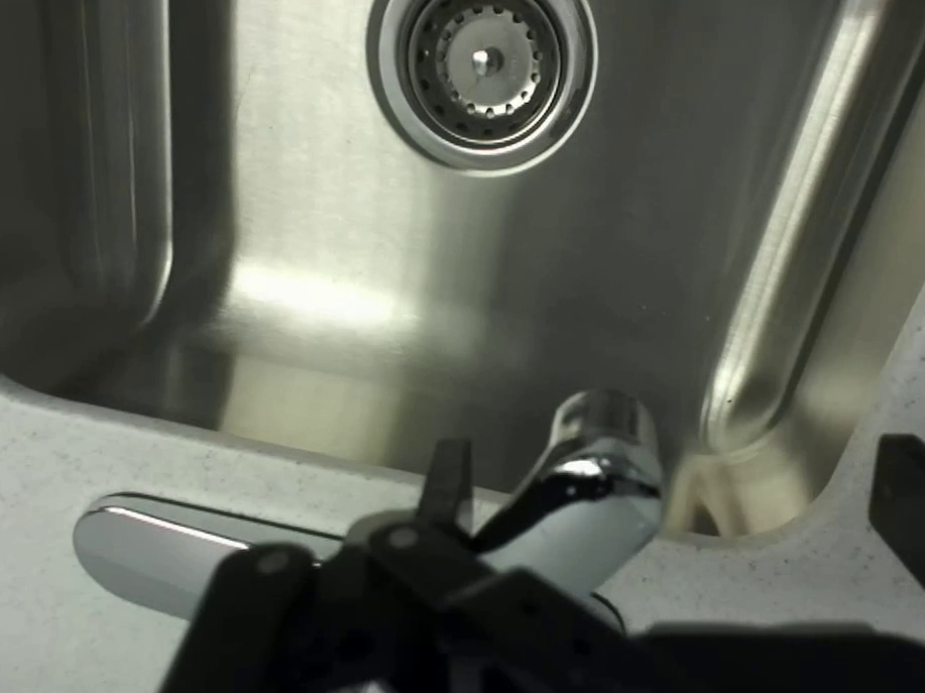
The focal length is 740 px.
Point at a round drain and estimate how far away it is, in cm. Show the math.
Position in the image: (486, 64)
Endpoints: (377, 85), (590, 85)
Span in the image = 590 - 377 = 213 px
Actual span: about 11.6 cm
Distance from the camera = focal length * actual span / span in the image = 740 * 11.6 / 213 = 40.3 cm
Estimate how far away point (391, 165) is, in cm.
42.1
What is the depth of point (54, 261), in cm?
39.1
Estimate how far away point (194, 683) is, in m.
0.086
